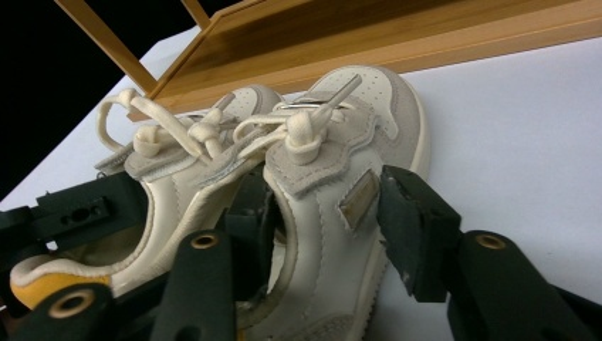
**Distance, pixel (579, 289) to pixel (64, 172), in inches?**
17.1 inches

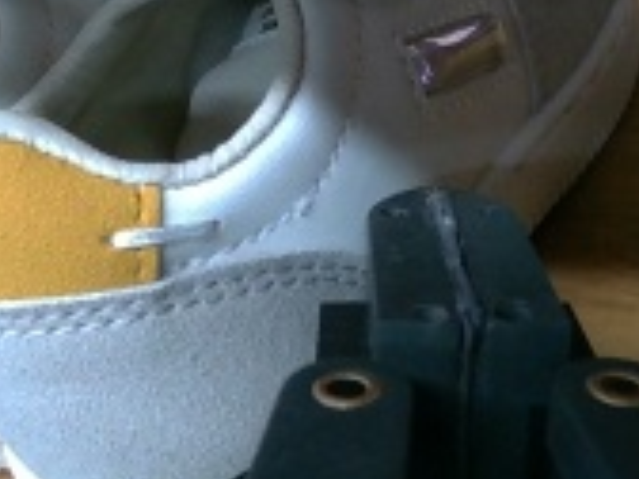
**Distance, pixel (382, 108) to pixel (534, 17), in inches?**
1.3 inches

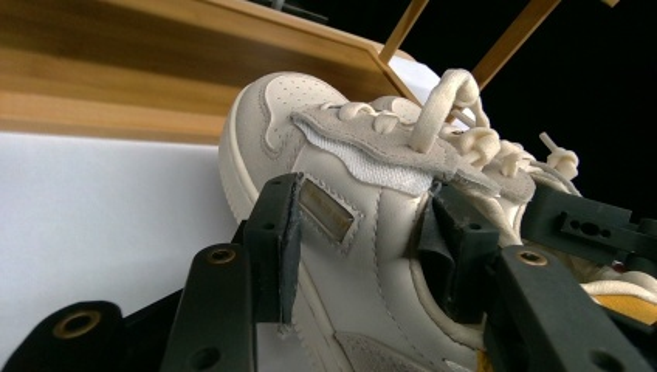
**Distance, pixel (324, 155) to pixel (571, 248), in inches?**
3.8 inches

